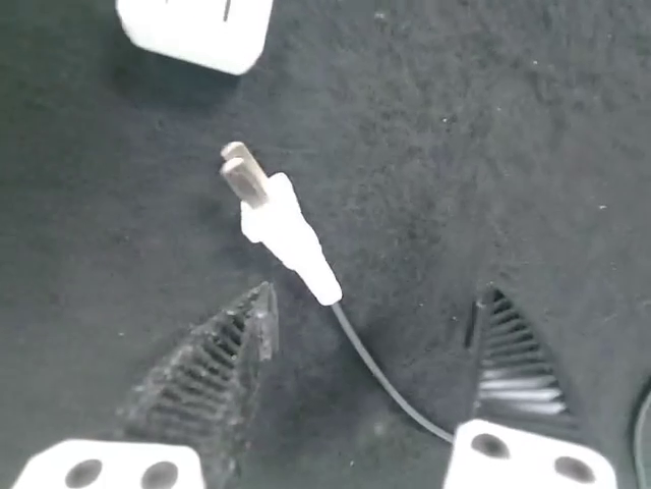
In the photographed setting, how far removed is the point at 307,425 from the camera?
0.513 feet

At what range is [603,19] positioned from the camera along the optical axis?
147 mm

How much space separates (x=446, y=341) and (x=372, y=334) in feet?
0.094

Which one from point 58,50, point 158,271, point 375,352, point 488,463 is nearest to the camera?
point 488,463

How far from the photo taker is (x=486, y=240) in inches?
6.18

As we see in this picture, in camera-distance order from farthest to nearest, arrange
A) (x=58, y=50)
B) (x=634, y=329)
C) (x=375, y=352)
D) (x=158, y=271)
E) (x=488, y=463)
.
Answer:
1. (x=634, y=329)
2. (x=375, y=352)
3. (x=158, y=271)
4. (x=58, y=50)
5. (x=488, y=463)

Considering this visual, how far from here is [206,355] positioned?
0.098m

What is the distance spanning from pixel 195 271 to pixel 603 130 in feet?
0.467

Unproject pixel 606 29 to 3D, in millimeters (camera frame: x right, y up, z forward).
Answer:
(92, 67, 148)

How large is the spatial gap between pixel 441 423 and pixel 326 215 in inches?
3.69

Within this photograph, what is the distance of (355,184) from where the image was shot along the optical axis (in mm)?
139

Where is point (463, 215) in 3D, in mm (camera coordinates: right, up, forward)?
(47, 7, 152)

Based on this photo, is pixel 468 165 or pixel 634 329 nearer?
pixel 468 165

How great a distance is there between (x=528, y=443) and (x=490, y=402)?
0.040 ft

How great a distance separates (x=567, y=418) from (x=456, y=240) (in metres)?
0.077

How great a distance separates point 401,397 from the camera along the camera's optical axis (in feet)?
0.537

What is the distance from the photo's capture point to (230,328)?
0.350ft

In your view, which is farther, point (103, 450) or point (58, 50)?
point (58, 50)

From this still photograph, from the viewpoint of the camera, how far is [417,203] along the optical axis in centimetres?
14.6

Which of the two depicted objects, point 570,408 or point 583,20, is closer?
point 570,408

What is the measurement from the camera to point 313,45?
125 millimetres

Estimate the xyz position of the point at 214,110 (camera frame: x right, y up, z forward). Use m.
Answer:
(-0.028, 0.033, 0.122)
